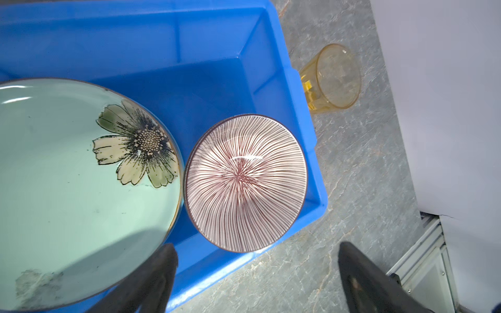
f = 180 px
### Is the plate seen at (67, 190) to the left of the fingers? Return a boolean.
True

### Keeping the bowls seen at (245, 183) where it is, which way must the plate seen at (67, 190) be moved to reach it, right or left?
right

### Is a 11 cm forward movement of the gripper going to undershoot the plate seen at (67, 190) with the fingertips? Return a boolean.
False

